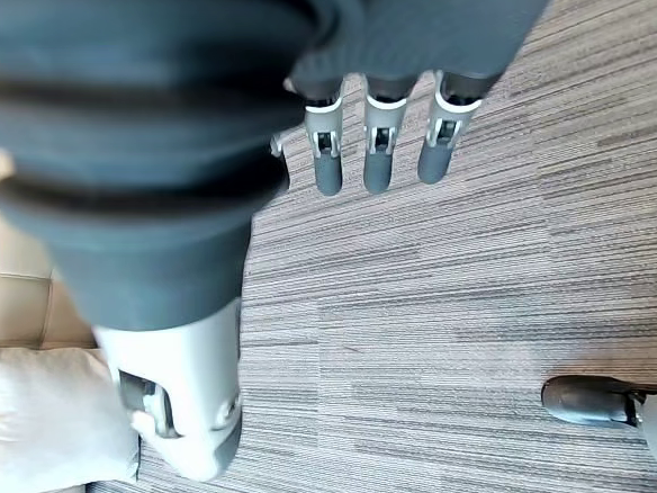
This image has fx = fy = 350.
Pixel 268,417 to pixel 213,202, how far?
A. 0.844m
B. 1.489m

A

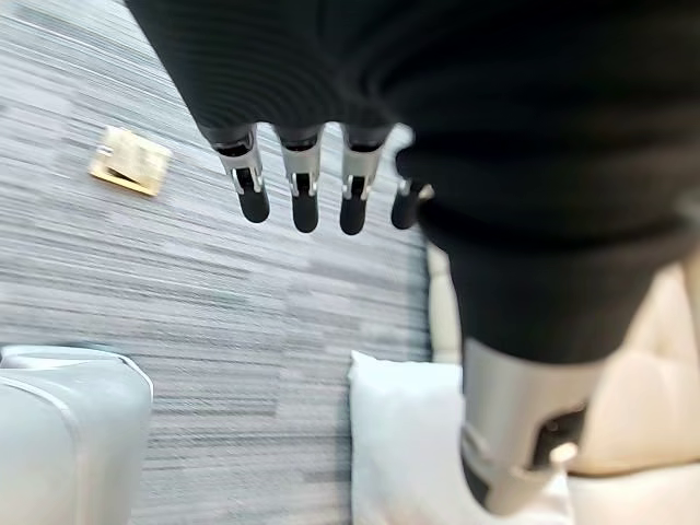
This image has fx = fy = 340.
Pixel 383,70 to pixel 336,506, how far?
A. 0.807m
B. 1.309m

A

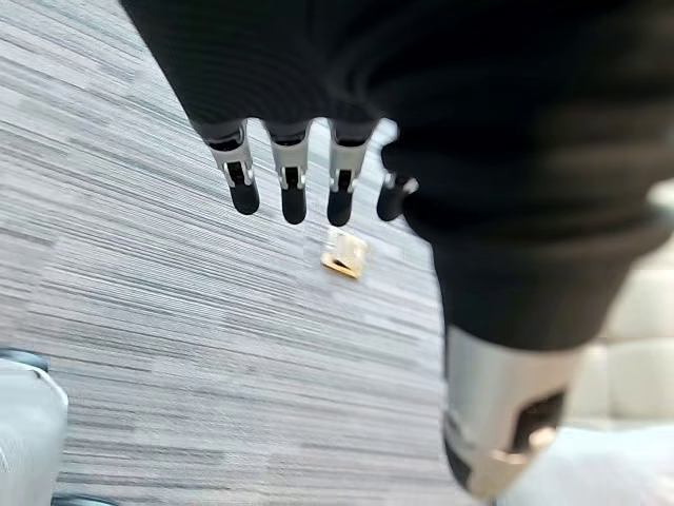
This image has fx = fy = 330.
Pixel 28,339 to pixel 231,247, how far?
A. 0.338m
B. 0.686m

A

